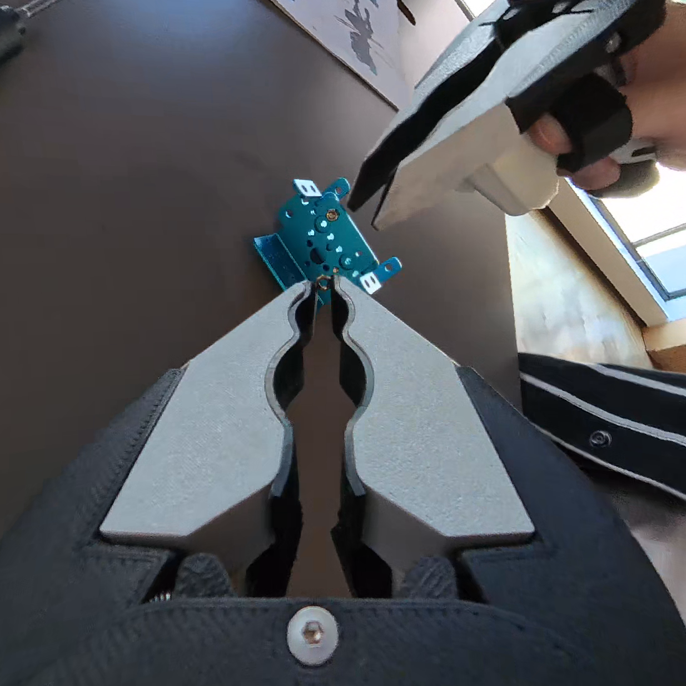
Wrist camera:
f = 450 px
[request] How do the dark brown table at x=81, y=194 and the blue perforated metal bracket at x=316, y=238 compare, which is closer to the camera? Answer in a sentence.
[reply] The dark brown table is nearer.
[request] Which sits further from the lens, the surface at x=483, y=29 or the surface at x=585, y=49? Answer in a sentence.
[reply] That's the surface at x=483, y=29.
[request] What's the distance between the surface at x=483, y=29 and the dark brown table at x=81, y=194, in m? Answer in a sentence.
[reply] My estimate is 0.189 m.
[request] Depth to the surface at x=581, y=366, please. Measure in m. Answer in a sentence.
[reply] It's 0.348 m away.
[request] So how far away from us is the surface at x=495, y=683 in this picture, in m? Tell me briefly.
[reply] Close to 0.049 m.
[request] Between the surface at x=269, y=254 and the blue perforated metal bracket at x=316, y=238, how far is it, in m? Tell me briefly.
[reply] approx 0.024 m
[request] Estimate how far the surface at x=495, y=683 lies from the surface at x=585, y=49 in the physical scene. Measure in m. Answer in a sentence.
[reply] They're about 0.178 m apart.
